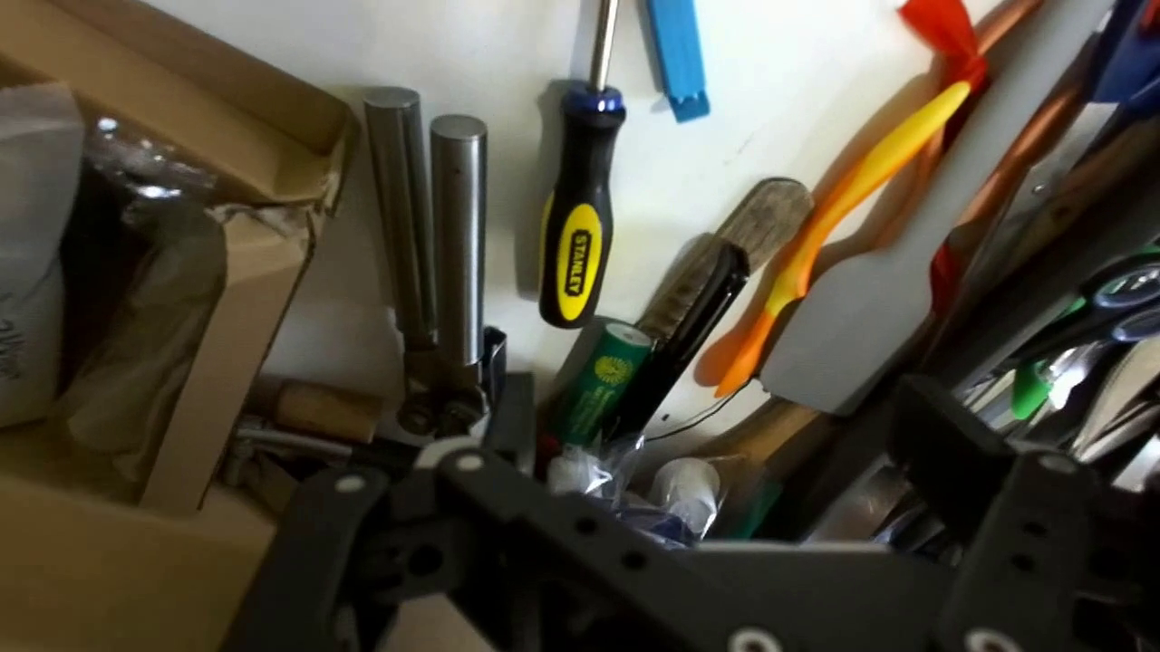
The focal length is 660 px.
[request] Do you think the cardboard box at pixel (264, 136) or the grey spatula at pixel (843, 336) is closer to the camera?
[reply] cardboard box
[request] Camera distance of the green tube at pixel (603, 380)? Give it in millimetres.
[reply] 296
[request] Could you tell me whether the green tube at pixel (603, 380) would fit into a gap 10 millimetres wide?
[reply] no
